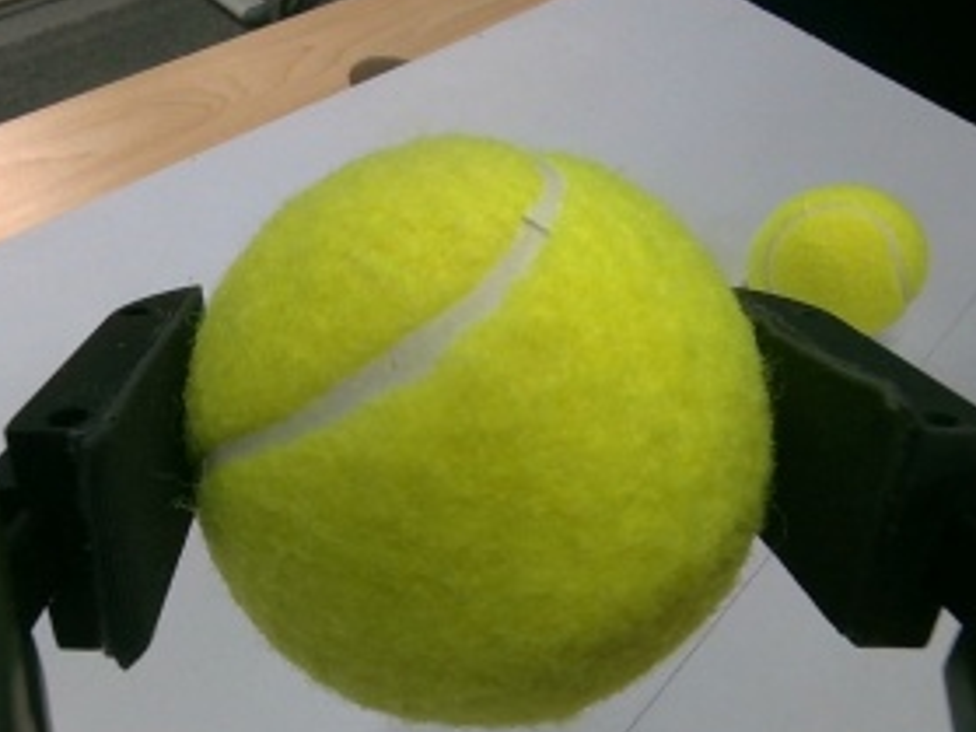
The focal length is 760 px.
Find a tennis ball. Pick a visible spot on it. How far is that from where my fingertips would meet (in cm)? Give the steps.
Where the fingertips would meet: pixel (446, 373), depth ≈ 10.8 cm
Tennis ball: pixel (477, 397), depth ≈ 7.2 cm
Forward = object depth − fingertip depth = 7.2 − 10.8 = -3.6 cm
Right of the fingertips ≈ 0.1 cm
Down from the fingertips ≈ 0.4 cm
Total distance = √(forward² + right² + down²) = √((-3.6)² + 0.1² + 0.4²) = 3.6 cm
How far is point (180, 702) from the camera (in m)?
0.223
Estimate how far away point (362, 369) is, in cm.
7.6
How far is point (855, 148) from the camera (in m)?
0.435
